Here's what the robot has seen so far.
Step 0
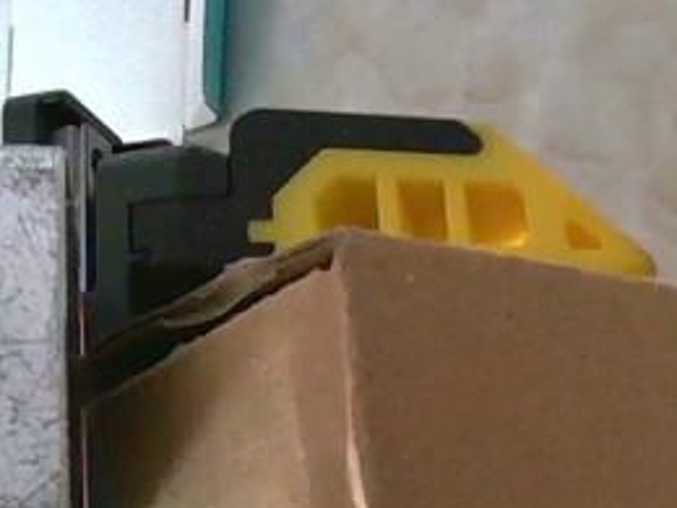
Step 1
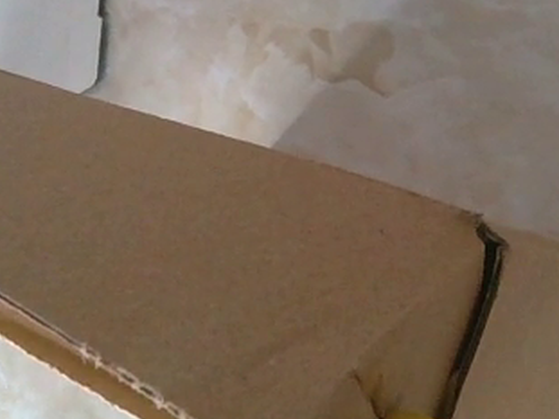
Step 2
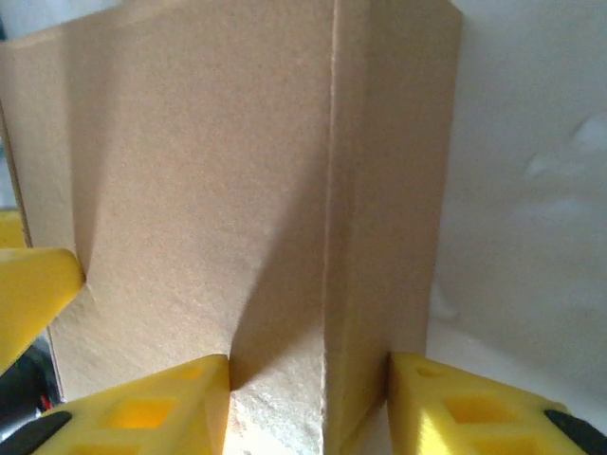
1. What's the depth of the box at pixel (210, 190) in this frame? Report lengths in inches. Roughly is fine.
It's 3 in away.
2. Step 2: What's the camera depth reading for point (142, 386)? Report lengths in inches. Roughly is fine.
3 in.
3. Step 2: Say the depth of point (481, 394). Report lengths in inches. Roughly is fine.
About 3 in.
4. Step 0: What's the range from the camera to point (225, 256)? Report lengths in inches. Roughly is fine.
6 in.
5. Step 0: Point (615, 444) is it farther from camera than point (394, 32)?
No
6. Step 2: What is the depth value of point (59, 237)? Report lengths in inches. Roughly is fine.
I'd say 5 in.
